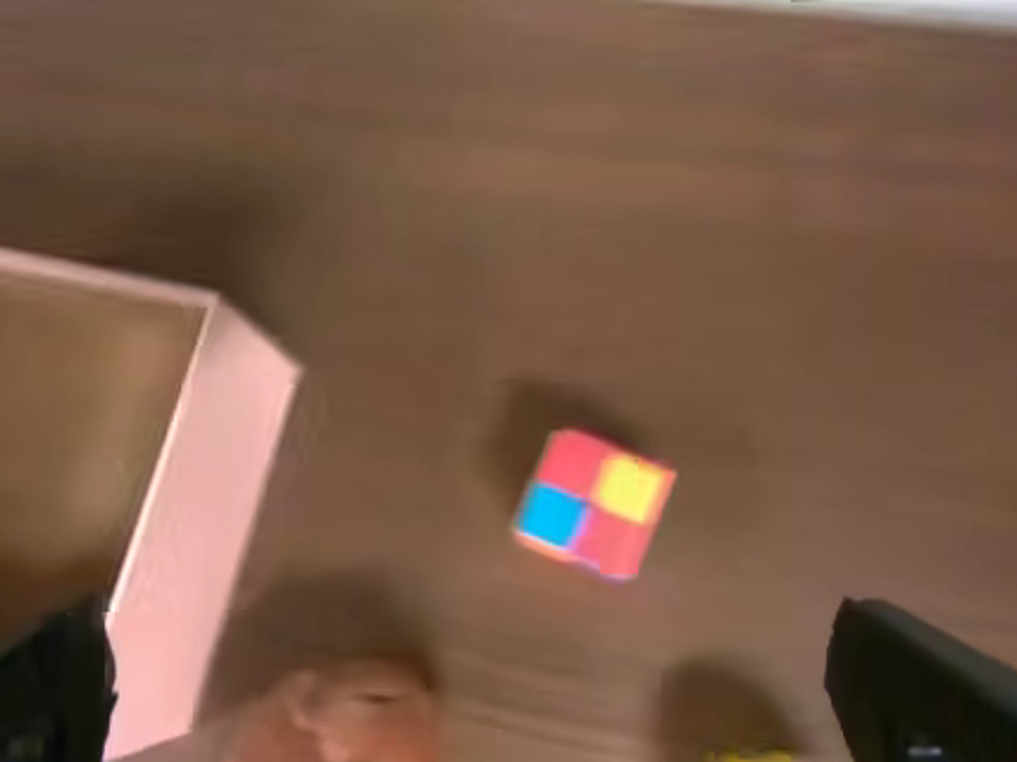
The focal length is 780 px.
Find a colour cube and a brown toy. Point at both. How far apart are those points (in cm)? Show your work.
Colour cube: pixel (594, 498), depth ~ 32.2 cm
Brown toy: pixel (339, 727), depth ~ 29.5 cm
Offset across the image ~ 13.1 cm
Depth offset = 32.2 - 29.5 = 2.7 cm
Straight-line distance = sqrt(offset across the image**2 + depth offset**2) = sqrt(13.1**2 + 2.7**2) = 13.4 cm
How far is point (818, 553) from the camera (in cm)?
35.4
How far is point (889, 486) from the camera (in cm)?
35.9
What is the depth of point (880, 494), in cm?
35.9
